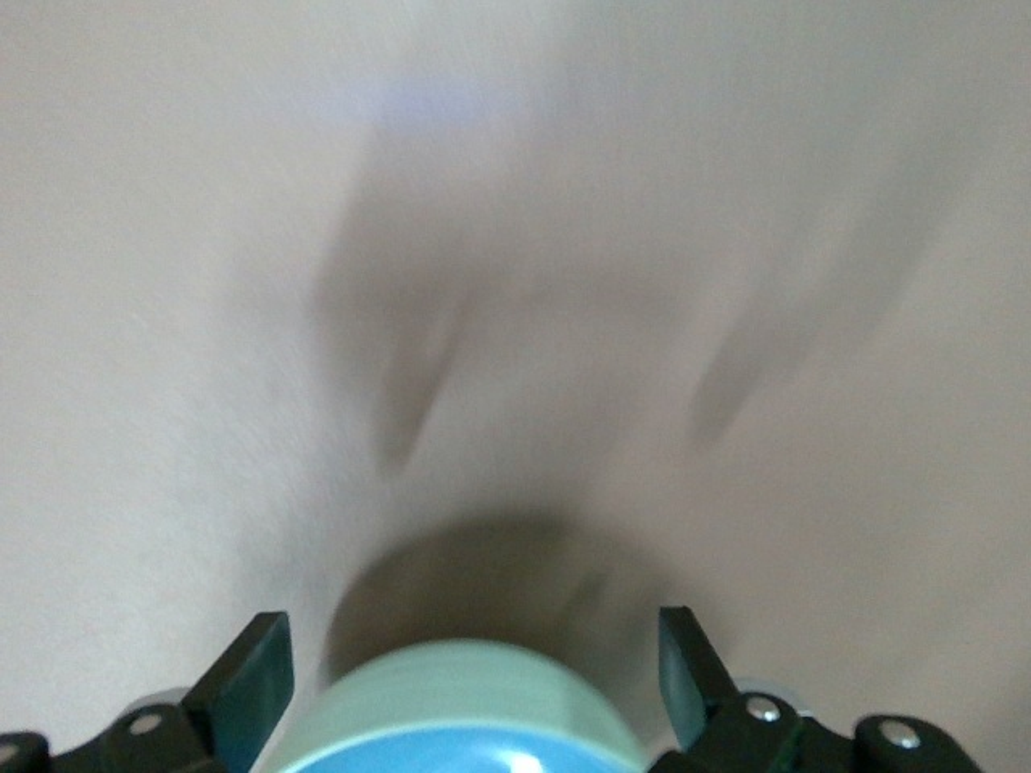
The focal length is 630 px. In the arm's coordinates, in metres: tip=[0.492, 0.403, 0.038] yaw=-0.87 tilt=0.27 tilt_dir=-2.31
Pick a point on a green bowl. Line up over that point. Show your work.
Green bowl: at (453, 690)
Going straight down, the gripper lands at: (479, 529)
Gap right in the picture ≈ -0.007 m
Gap up in the picture ≈ -0.014 m
Picture right, in the arm's axes = (cos(yaw), sin(yaw)) = (cos(-0.87), sin(-0.87)) = (0.645, -0.764)
Picture up, in the arm's axes = (-sin(yaw), cos(yaw)) = (0.764, 0.645)
Move = gap right × picture right + gap up × picture up = -0.007 × (0.645, -0.764) + (-0.014) × (0.764, 0.645) = (-0.015, -0.004) m
New position = tip + move = (0.492, 0.403) + (-0.015, -0.004) = (0.477, 0.399) m
Length of the move = √((-0.015)² + (-0.004)²) = 0.016 m
Lined up before moving (within 0.02 m)? 0.016 < 0.02, so yes
